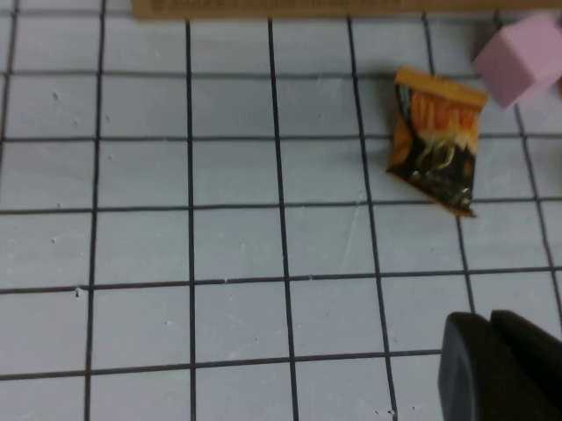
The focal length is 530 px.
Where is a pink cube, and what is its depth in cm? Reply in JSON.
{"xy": [519, 54], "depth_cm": 29.3}
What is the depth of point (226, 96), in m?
0.304
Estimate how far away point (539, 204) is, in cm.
30.3
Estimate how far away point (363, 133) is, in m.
0.306
